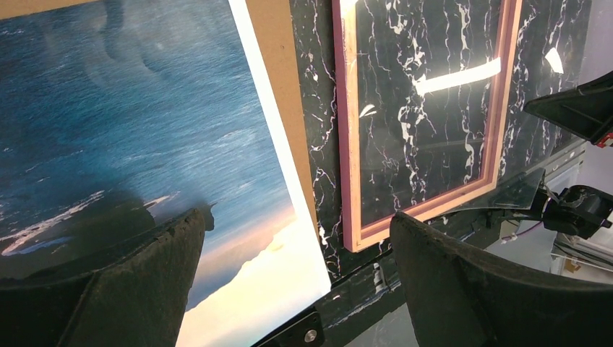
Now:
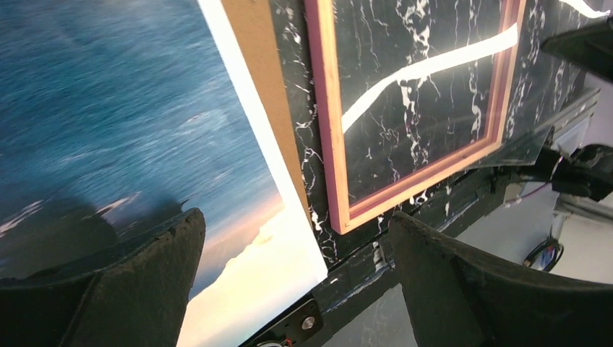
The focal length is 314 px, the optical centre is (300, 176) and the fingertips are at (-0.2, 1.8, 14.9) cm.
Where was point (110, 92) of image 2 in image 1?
[169, 109]
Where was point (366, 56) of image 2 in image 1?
[371, 94]
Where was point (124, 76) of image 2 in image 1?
[180, 97]
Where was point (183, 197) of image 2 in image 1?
[212, 200]
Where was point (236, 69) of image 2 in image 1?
[265, 97]
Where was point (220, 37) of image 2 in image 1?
[255, 72]
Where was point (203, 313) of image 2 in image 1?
[217, 311]
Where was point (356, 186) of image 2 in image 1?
[363, 207]
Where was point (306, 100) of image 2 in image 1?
[319, 127]
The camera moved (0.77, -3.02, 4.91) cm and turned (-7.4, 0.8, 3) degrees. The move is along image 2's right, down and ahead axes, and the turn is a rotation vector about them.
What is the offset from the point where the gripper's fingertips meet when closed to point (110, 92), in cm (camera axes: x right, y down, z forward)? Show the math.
In image 1: (169, 109)
Lens distortion: small
Corrected for the turn = (169, 109) rotated by (7.4, -0.8, -3) degrees = (154, 72)
Shift in x = 154 - 110 = 44 px
Pixels from centre = 154 - 300 = -146 px
Depth = (focal length * move right - pixels from centre * move ahead) / shift = (314 * 0.77 - (-146) * 4.91) / 44 = (241.78 - (-716.86)) / 44 = 958.64 / 44 = 21.8 cm
Right of the camera: about -13.4 cm
Down from the camera: about -5.9 cm
From the fingertips = (right, down, depth) - fingertips = (-13.4, -5.9, 21.8) - (-0.2, 1.8, 14.9) = (-13.2, -7.7, 6.9) cm
Is that point where the fingertips would close? no
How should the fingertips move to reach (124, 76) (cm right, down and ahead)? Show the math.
In image 1: (180, 97)
Lens distortion: small
Corrected for the turn = (180, 97) rotated by (7.4, -0.8, -3) degrees = (165, 59)
Shift in x = 165 - 124 = 41 px
Pixels from centre = 165 - 300 = -135 px
Depth = (focal length * move right - pixels from centre * move ahead) / shift = (314 * 0.77 - (-135) * 4.91) / 41 = (241.78 - (-662.85)) / 41 = 904.63 / 41 = 22.1 cm
Right of the camera: about -12.6 cm
Down from the camera: about -7.1 cm
From the fingertips = (right, down, depth) - fingertips = (-12.6, -7.1, 22.1) - (-0.2, 1.8, 14.9) = (-12.4, -8.9, 7.2) cm
Is that point where the fingertips would close? no
